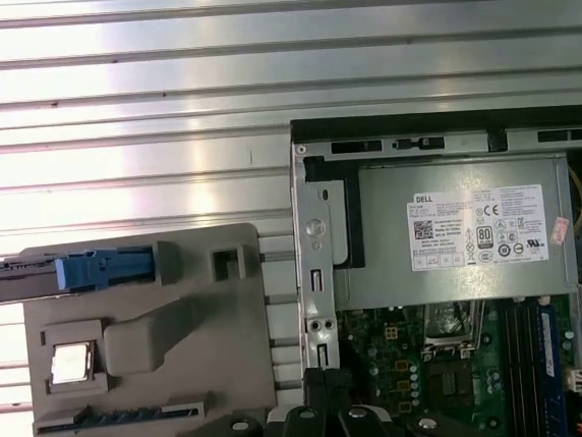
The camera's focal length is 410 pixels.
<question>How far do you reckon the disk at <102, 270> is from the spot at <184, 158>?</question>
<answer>16 cm</answer>
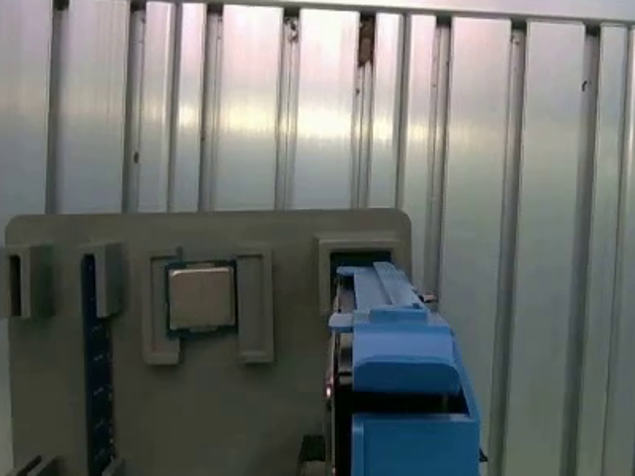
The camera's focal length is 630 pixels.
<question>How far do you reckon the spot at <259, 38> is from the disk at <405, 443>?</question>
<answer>27 cm</answer>
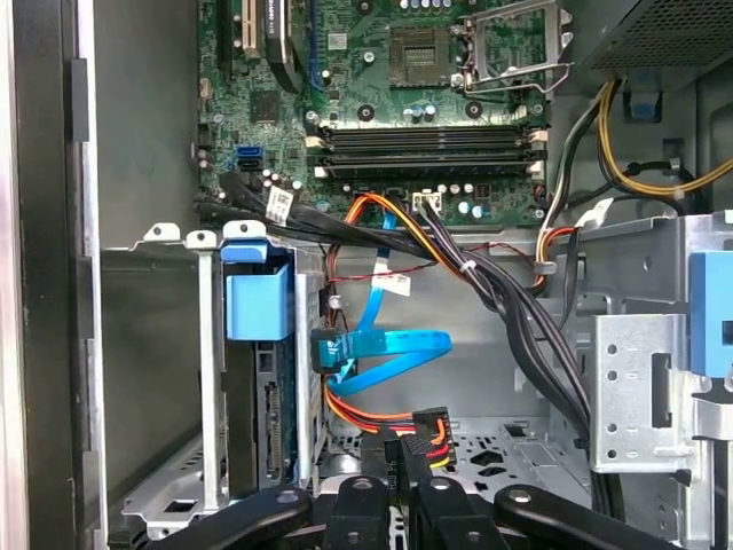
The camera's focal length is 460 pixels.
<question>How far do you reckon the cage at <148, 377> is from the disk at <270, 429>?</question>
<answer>10 cm</answer>
